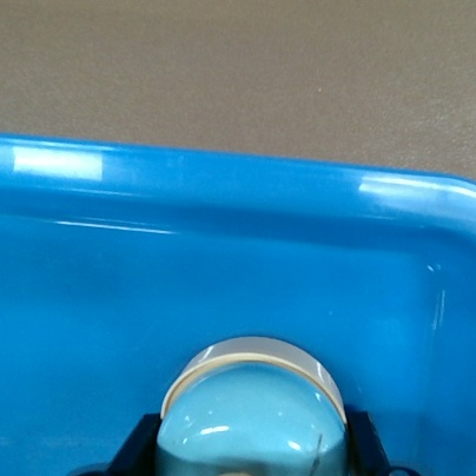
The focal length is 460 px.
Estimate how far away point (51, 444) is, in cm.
16.2
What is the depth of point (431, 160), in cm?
14.7
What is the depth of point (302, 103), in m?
0.14
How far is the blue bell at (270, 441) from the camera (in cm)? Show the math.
Real span ≈ 5.3 cm
Edges: (157, 441), (346, 441)
Span in the image = 346 - 157 = 189 px
Distance from the camera = focal length * real span / span in the image = 460 * 5.3 / 189 = 12.9 cm
